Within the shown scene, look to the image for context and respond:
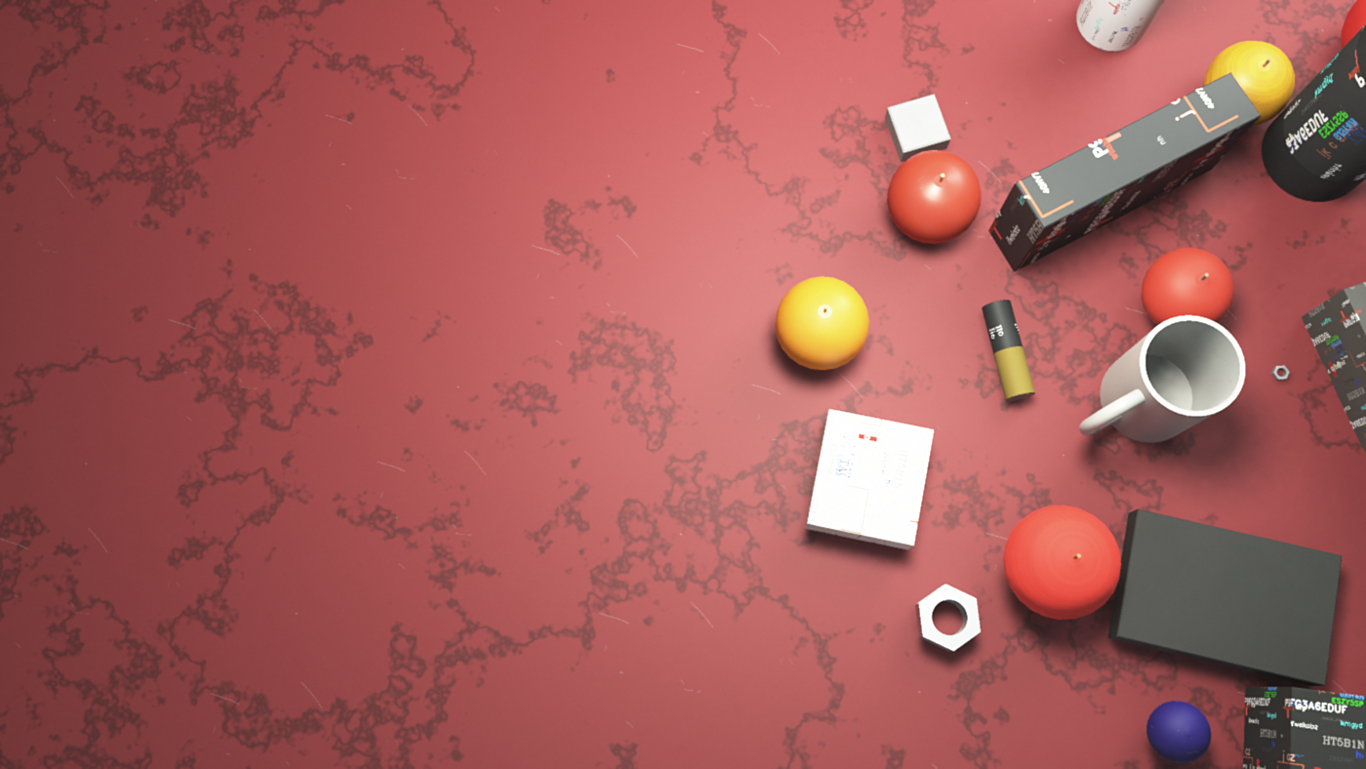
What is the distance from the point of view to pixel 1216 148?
88.8 cm

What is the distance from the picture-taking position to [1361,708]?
78.9cm

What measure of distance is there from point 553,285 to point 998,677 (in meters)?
0.422

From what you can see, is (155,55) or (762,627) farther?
(155,55)

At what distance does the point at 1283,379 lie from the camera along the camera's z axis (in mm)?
910

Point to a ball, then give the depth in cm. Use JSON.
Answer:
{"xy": [1179, 732], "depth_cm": 82.5}

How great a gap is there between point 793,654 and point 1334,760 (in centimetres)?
34.0

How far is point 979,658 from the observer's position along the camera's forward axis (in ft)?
2.883

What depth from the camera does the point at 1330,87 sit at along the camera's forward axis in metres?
0.843

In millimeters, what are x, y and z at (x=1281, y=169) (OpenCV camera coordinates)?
(435, -156, 931)

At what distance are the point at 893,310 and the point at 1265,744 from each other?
37.8 centimetres

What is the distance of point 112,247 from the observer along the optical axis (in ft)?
3.191

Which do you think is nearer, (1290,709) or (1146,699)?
(1290,709)

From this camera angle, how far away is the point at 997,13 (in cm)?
98.8

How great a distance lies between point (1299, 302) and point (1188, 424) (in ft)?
0.527

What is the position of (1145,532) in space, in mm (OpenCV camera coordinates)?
(315, 100, 871)

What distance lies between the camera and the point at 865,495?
0.877 meters
